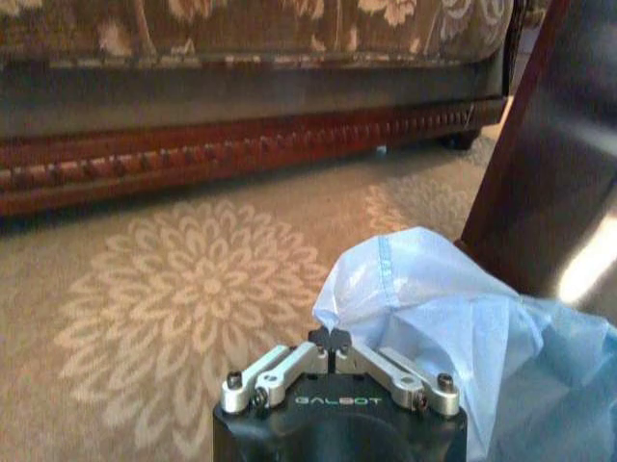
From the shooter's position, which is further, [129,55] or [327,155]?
[327,155]

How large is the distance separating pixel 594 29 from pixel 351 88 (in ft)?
1.473

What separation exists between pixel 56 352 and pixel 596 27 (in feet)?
3.048

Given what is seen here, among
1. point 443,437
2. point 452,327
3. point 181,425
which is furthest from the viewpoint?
point 181,425

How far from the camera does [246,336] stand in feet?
1.659

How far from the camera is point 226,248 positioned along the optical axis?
63.2 centimetres

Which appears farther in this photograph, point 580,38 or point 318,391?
point 580,38

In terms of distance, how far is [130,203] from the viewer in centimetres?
66.7

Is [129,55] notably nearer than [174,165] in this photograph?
Yes

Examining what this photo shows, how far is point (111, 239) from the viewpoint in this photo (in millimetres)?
595

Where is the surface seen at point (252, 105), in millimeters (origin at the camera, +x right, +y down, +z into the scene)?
(-124, -198, 638)

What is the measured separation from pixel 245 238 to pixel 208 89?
228mm

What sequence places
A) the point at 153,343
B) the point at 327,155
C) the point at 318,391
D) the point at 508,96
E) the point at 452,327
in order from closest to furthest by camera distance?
1. the point at 318,391
2. the point at 452,327
3. the point at 153,343
4. the point at 327,155
5. the point at 508,96

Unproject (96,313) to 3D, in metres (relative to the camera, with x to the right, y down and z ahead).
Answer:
(-0.338, 0.092, 0.487)

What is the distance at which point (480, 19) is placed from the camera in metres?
0.807

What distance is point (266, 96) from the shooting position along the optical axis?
2.123ft

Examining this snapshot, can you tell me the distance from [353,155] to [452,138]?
18.10 inches

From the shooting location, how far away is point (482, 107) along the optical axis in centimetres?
112.0

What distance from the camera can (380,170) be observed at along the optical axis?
3.218 ft

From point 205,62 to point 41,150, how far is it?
26.5 cm

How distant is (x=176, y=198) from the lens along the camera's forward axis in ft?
2.314

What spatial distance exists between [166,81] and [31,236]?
0.327 meters

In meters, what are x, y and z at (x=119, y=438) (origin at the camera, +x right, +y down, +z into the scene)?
(-0.236, 0.186, 0.379)
